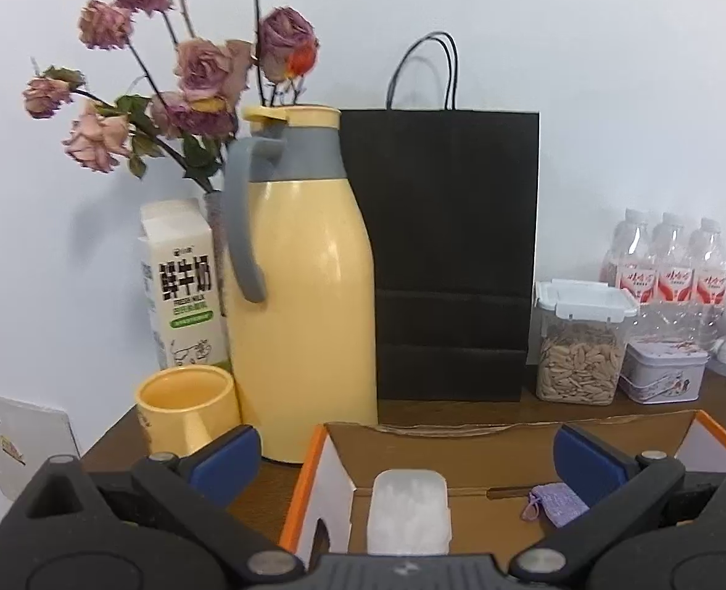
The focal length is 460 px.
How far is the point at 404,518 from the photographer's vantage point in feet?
0.74

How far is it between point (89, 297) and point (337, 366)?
546 mm

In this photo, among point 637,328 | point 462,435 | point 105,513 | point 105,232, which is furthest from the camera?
point 105,232

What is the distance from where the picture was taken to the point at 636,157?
20.82 inches

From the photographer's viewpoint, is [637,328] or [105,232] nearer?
[637,328]

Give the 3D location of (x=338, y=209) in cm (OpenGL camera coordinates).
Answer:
(-2.1, 7.2, -38.2)

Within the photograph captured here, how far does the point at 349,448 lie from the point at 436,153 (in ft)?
1.02

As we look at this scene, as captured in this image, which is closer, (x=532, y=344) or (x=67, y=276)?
(x=532, y=344)

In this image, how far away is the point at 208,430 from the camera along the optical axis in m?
0.36

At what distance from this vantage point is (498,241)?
18.70 inches

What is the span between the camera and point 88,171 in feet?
2.10

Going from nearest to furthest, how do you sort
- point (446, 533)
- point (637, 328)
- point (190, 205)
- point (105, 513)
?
point (105, 513) → point (446, 533) → point (190, 205) → point (637, 328)

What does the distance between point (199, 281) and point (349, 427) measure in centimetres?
24.9

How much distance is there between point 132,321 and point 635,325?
757 mm

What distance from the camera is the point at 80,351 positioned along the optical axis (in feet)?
2.39

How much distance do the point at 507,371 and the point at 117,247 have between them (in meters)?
0.61

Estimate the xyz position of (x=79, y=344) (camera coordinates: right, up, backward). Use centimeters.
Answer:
(-52.0, -8.3, -72.4)

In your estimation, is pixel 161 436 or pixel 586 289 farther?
pixel 586 289

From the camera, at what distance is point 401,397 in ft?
1.76

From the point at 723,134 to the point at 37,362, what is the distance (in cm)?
127.0

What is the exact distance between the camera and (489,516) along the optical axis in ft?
1.06

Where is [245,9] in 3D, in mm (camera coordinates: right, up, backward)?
(-176, 403, -548)

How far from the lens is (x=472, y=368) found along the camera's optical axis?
1.681 ft
